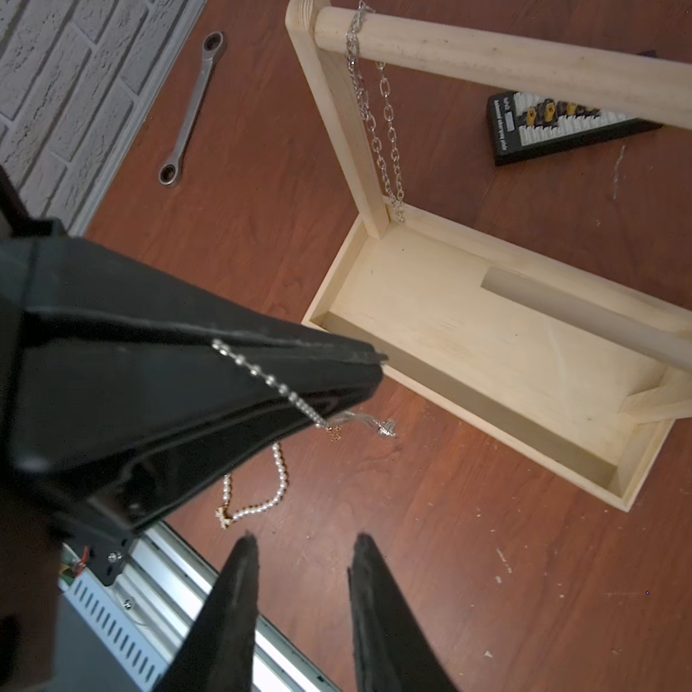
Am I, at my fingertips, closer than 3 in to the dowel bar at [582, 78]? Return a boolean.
False
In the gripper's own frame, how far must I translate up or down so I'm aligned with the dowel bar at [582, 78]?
4.2 in up
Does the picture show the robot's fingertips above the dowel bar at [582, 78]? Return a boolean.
False
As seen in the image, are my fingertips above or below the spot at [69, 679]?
Above
